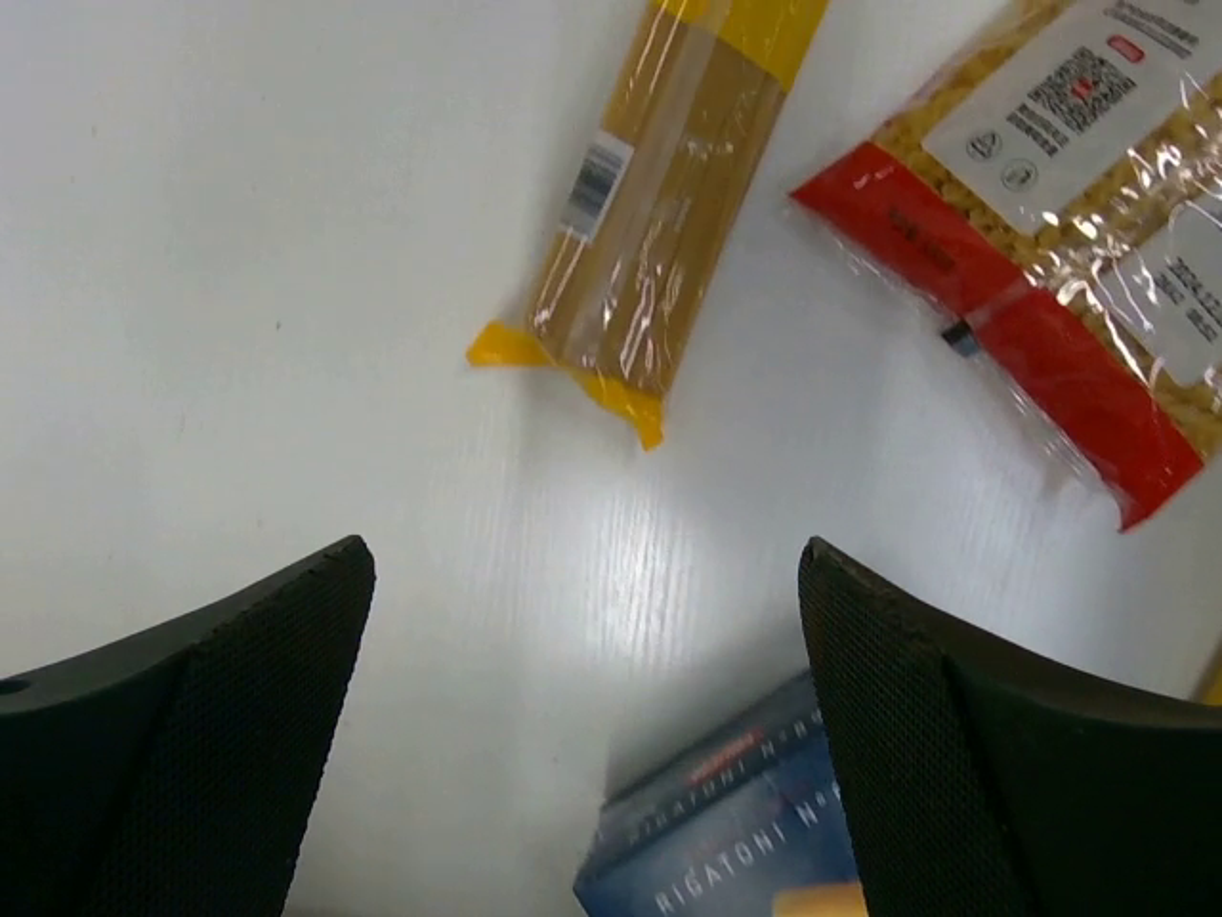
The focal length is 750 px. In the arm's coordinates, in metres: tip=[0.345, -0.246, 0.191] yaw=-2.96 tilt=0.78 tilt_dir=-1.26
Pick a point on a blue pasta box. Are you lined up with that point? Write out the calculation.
Blue pasta box: pixel (736, 826)
Where the gripper would land if lowered straight down: (653, 459)
Gap right in the picture ≈ 0.036 m
Gap up in the picture ≈ -0.124 m
Picture right, in the arm's axes = (cos(yaw), sin(yaw)) = (cos(-2.96), sin(-2.96)) = (-0.984, -0.181)
Picture up, in the arm's axes = (-sin(yaw), cos(yaw)) = (0.181, -0.984)
Move = gap right × picture right + gap up × picture up = 0.036 × (-0.984, -0.181) + (-0.124) × (0.181, -0.984) = (-0.058, 0.116) m
Target = tip + move = (0.345, -0.246) + (-0.058, 0.116) = (0.287, -0.130) m
Distance to move = √((-0.058)² + 0.116²) = 0.130 m
Lined up (within 0.02 m)? 0.130 ≥ 0.02, so no
